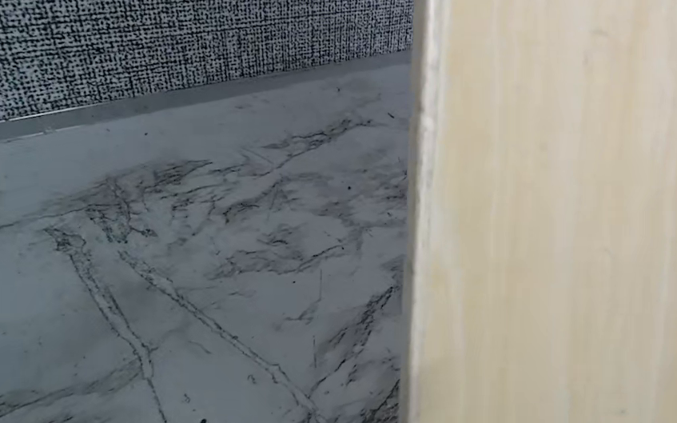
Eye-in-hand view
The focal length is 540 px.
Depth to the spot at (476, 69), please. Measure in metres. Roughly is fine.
0.09
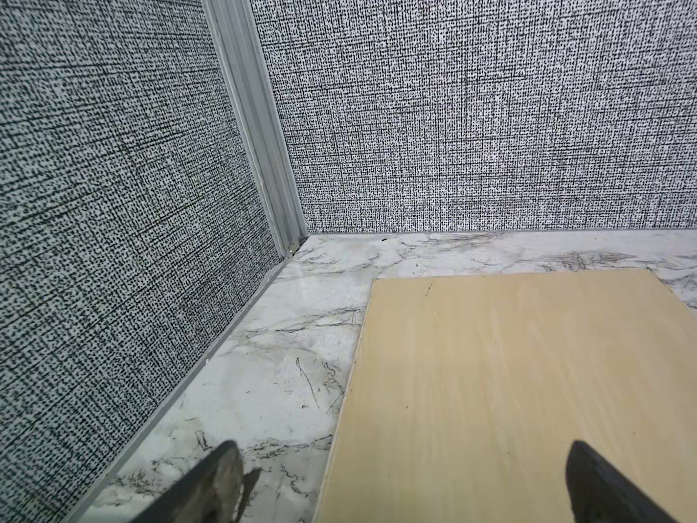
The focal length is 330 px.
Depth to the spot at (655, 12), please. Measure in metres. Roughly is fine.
0.31
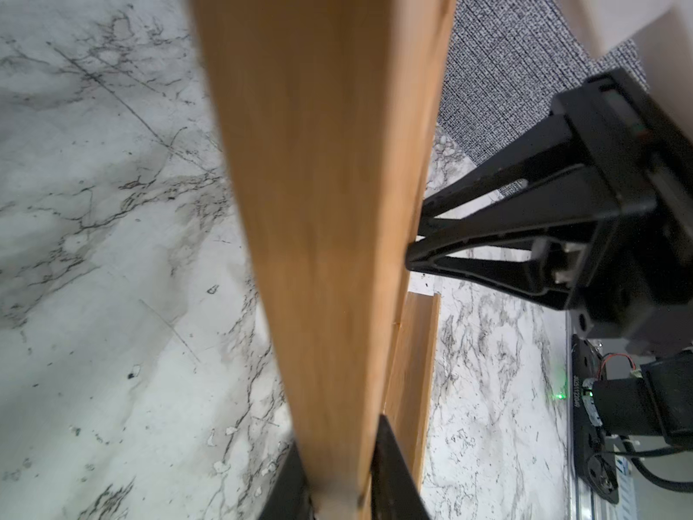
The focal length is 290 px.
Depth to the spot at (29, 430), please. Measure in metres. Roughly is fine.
0.13
